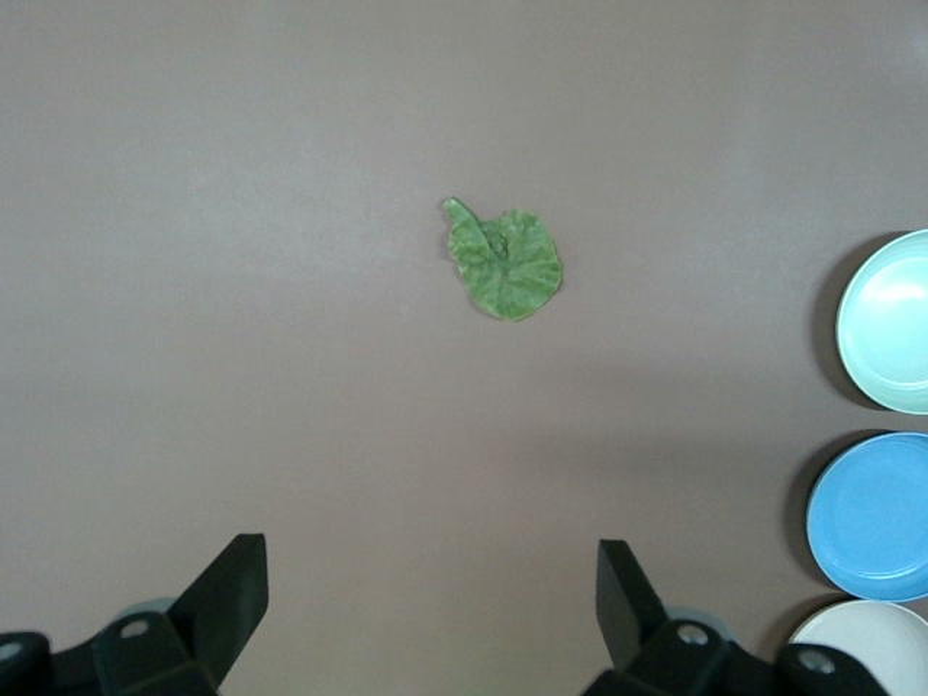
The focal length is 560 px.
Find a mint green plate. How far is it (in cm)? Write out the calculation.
Location: (885, 303)
Opposite edges: (882, 248), (882, 403)
Span in pixels = 403 - 248 = 155 px
Physical span ≈ 16.5 cm
Distance from the camera = focal length * physical span / span in pixels = 560 * 16.5 / 155 = 59.6 cm
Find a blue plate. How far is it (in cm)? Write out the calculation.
Location: (867, 503)
Opposite edges: (867, 440), (867, 598)
Span in pixels = 598 - 440 = 158 px
Physical span ≈ 18.2 cm
Distance from the camera = focal length * physical span / span in pixels = 560 * 18.2 / 158 = 64.5 cm
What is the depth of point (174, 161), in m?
0.598
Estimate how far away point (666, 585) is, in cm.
65.1
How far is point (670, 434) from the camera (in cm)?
62.9
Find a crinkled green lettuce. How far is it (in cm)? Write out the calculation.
Location: (508, 260)
Opposite edges: (459, 269), (547, 232)
Span in pixels = sqrt((547 - 459)^2 + (269 - 232)^2) = 95 px
Physical span ≈ 10.2 cm
Distance from the camera = focal length * physical span / span in pixels = 560 * 10.2 / 95 = 60.1 cm
